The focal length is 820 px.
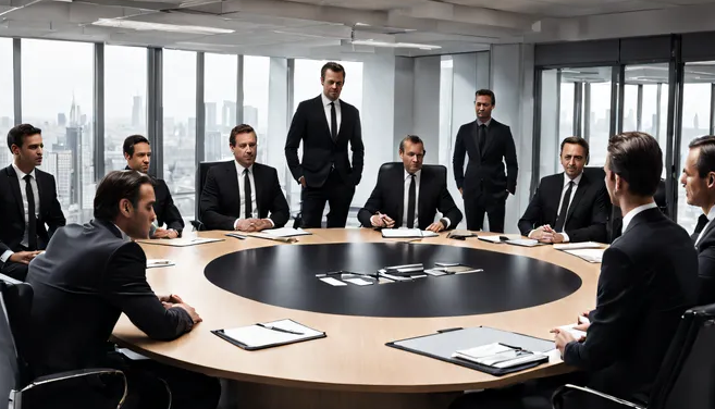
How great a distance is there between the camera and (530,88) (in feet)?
37.5

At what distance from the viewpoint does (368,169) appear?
538 inches

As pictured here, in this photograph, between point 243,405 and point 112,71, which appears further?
point 112,71

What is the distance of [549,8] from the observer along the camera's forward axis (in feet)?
31.8

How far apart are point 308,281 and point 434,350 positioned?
4.45ft

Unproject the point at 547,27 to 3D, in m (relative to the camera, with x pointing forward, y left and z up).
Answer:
(10.96, -2.56, 2.38)

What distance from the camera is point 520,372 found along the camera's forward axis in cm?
272

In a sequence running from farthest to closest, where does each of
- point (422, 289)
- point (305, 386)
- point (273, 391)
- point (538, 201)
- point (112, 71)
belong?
point (112, 71), point (538, 201), point (422, 289), point (273, 391), point (305, 386)

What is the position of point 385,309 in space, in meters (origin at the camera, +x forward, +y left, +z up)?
(3.55, -0.12, -0.46)

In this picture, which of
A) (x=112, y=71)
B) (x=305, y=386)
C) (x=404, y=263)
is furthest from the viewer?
(x=112, y=71)

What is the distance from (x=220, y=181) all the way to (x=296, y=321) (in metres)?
3.28

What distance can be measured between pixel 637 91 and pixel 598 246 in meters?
5.64

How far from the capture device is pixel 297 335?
3081 millimetres

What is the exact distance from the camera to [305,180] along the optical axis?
7.22 meters

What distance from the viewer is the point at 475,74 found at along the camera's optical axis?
1223 cm

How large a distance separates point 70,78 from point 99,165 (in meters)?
1.31

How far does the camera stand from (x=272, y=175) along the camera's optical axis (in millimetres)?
6631

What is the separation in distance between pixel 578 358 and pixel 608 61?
28.4 feet

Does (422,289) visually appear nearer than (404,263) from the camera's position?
Yes

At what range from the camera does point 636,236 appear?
2.65 meters

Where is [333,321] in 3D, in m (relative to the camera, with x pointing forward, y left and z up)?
(3.33, 0.10, -0.48)

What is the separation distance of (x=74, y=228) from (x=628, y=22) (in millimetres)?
8538

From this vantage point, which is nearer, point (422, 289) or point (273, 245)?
point (422, 289)
